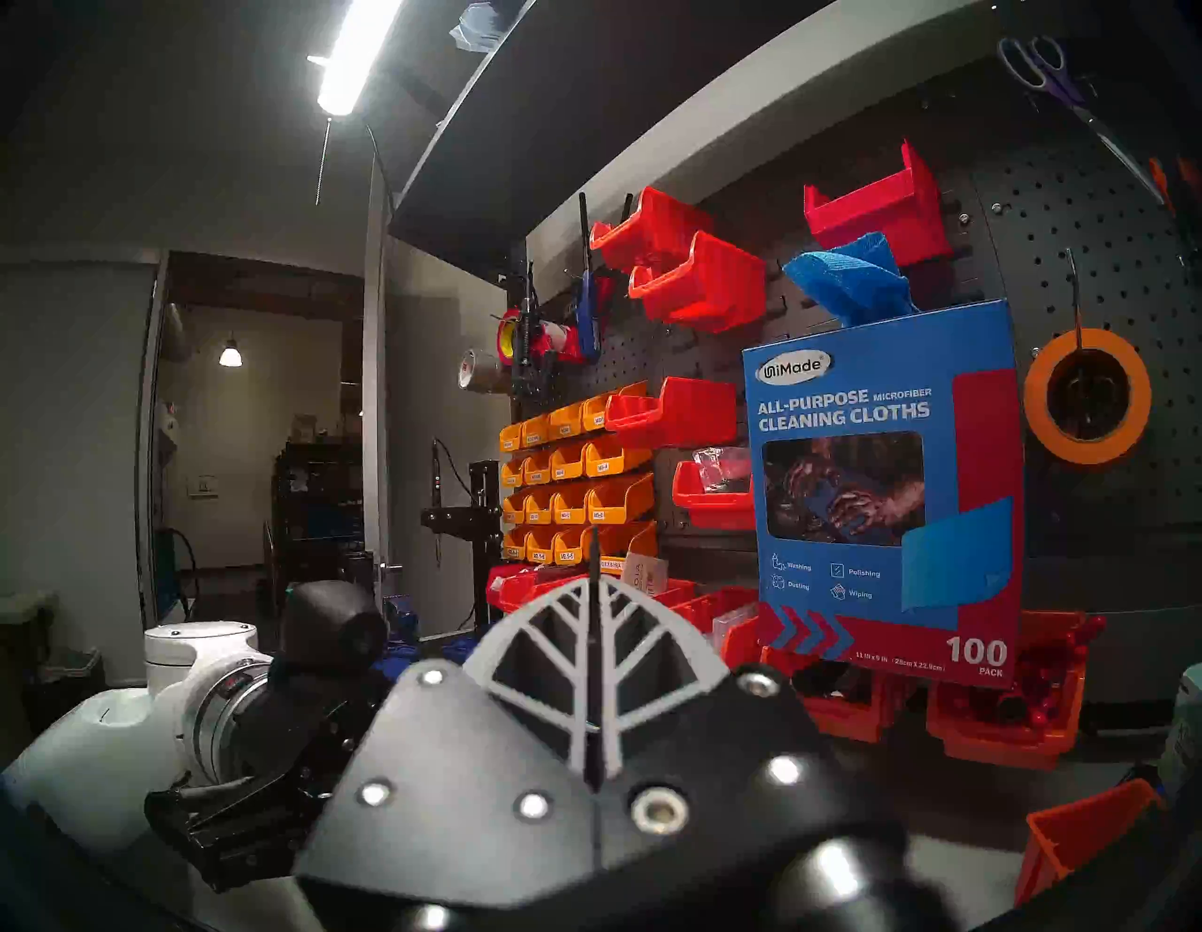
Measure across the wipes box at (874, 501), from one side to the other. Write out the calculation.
Real size ~ 17.3 cm
Opposite edges: (755, 508), (1021, 493)
Size in the image = sqrt((1021 - 755)**2 + (508 - 493)**2) = 266 px
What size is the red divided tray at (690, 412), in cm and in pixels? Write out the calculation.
Real size ~ 17.1 cm
Opposite edges: (605, 413), (735, 411)
Size in the image = sqrt((735 - 605)**2 + (413 - 411)**2) = 130 px
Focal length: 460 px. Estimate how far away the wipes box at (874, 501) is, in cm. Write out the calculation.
Depth = focal length * real size / size in the image = 460 * 17.3 / 266 = 29.9 cm
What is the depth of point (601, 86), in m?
0.622
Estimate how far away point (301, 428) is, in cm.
418.6
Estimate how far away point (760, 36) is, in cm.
52.9
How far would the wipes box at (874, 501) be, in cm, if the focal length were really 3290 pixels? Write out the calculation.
Depth = focal length * real size / size in the image = 3290 * 17.3 / 266 = 214.0 cm
